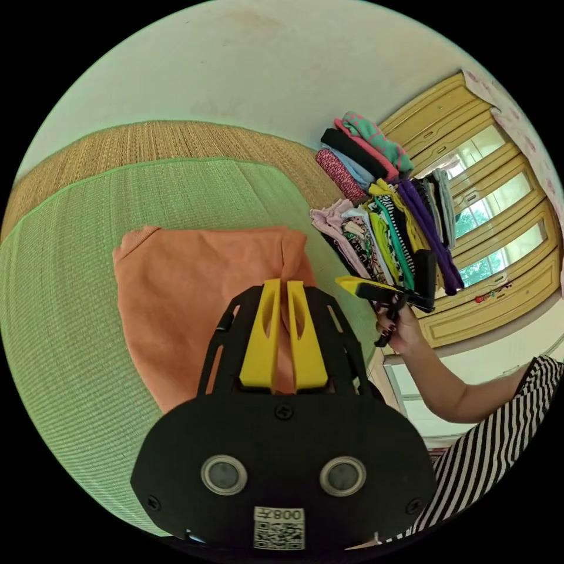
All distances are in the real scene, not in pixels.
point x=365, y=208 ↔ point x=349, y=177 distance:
49.2 cm
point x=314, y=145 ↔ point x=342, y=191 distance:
55.0 cm
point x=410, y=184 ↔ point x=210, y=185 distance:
72.2 cm
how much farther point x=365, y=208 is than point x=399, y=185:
22.1 cm
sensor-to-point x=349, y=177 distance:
97.0 cm
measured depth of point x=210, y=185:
44.8 cm
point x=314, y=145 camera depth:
110.2 cm
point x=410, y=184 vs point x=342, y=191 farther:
point x=342, y=191
